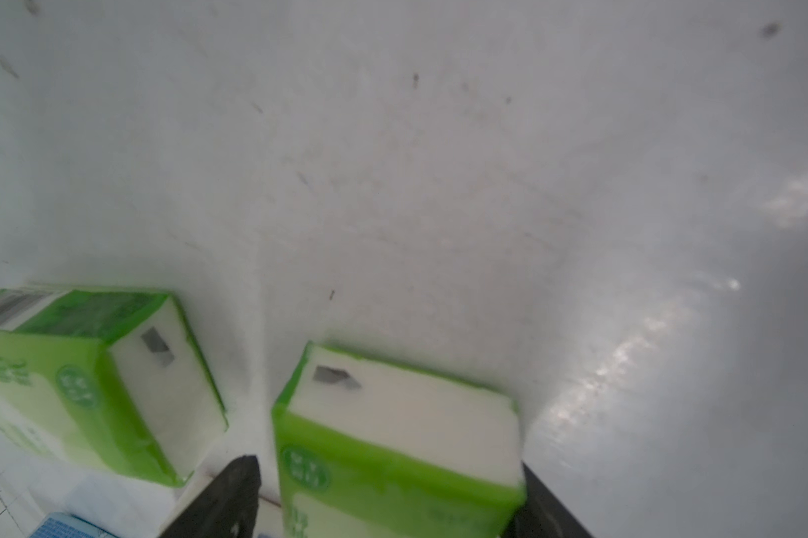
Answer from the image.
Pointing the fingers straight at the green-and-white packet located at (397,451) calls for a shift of 0.3 centimeters to the right and 3.1 centimeters up.
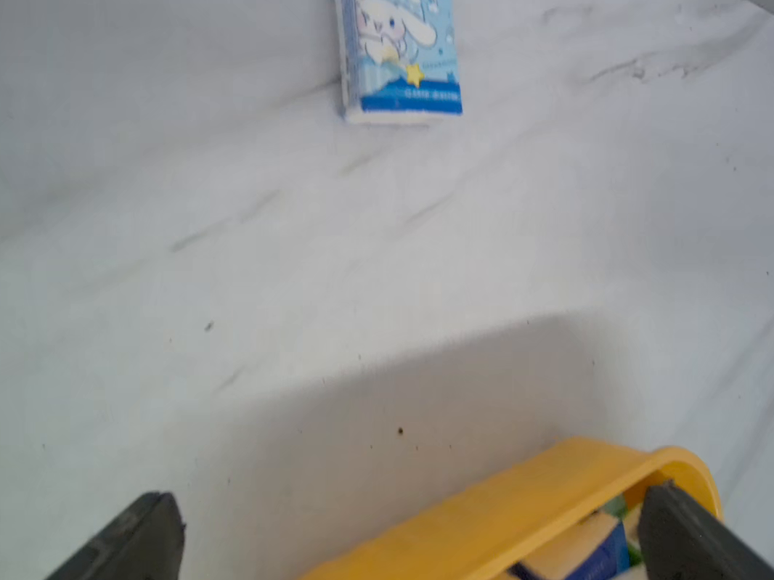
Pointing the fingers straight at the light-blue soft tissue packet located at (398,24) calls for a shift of 0.1 centimeters to the right and 6.9 centimeters up.
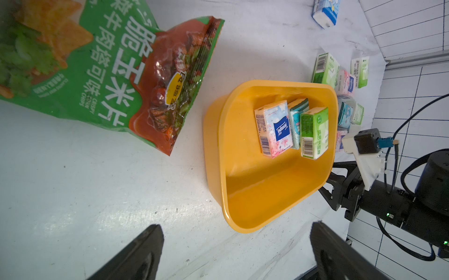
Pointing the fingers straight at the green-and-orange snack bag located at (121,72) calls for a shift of 7.4 centimeters to the left and 7.9 centimeters up.
